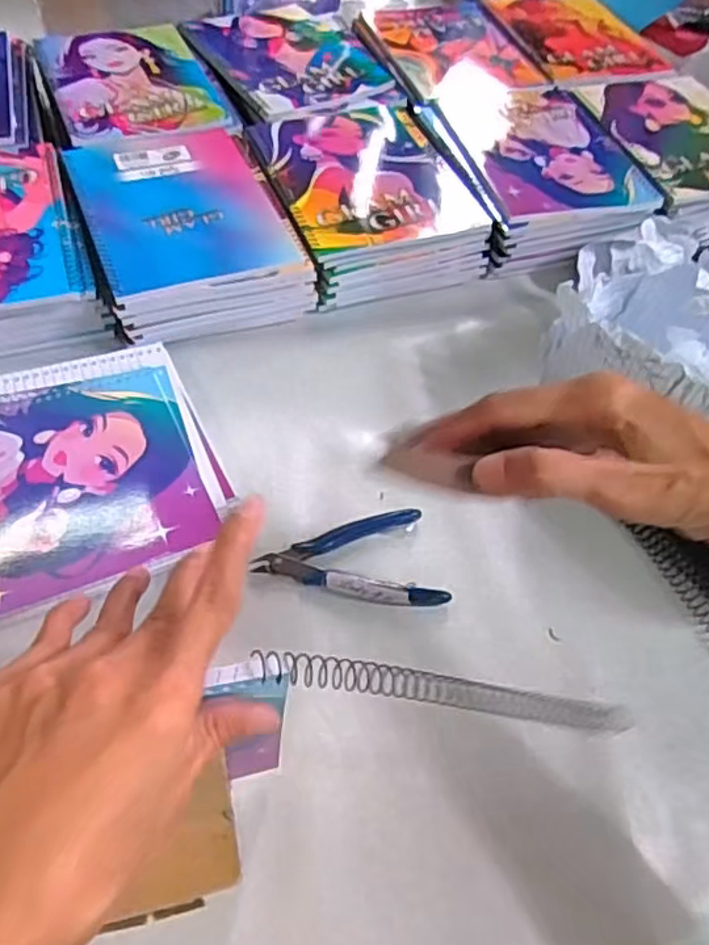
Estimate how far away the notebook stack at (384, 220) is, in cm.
66.9
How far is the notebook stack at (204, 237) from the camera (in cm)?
61.6
